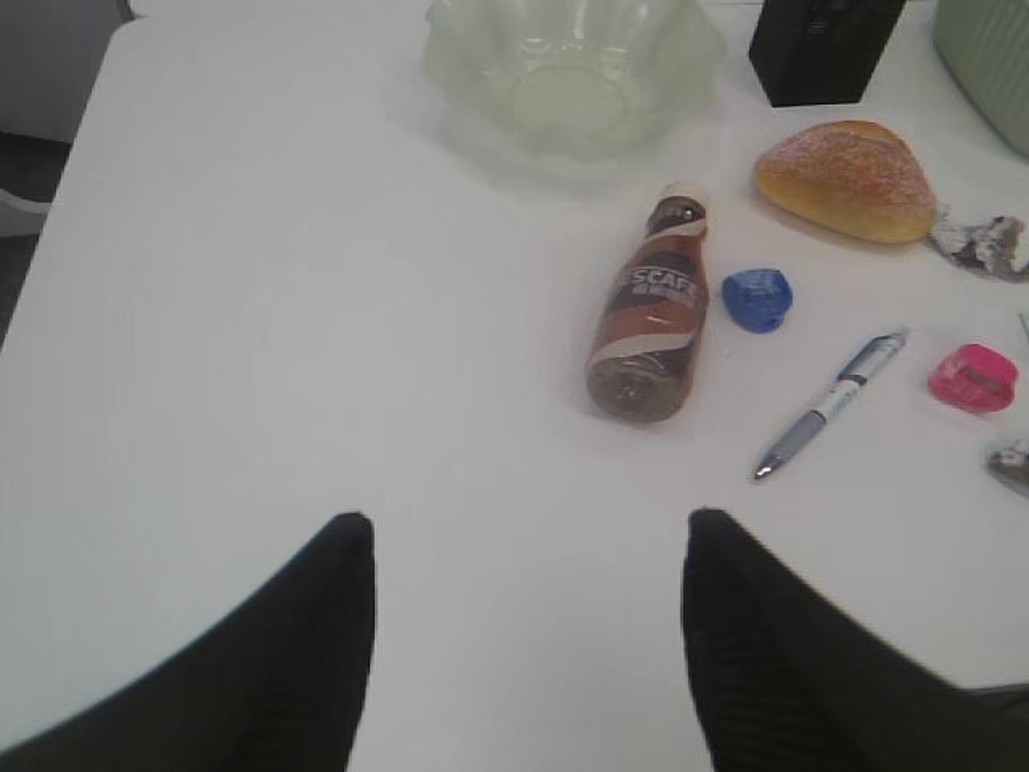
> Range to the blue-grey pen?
47 cm
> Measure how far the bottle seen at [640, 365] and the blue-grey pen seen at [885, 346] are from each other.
17 cm
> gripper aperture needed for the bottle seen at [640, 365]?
5 cm
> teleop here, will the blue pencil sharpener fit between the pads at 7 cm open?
yes
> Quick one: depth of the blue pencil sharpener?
48 cm
